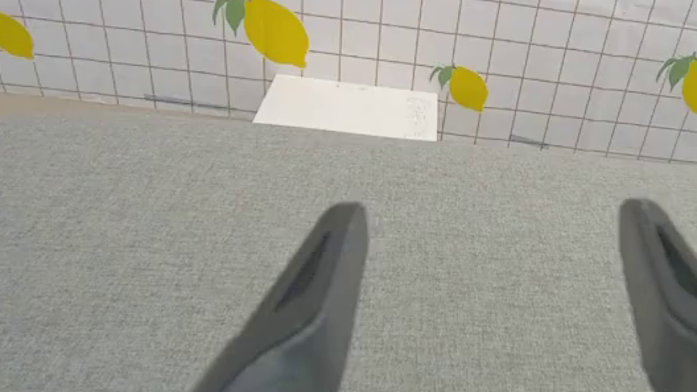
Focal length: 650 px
Question: What's the distance from my viewpoint to pixel (x=304, y=19)?
Answer: 0.820 m

Question: Depth reading at pixel (x=318, y=294)?
Answer: 0.087 m

Question: What distance separates pixel (x=93, y=273) from the camera?
Answer: 0.270 m

Question: Which sits in front relative to the camera, pixel (x=293, y=77) or pixel (x=685, y=203)?
Answer: pixel (x=685, y=203)

Question: Checking: how far is pixel (x=5, y=258) from my camera right now?
Answer: 0.281 m

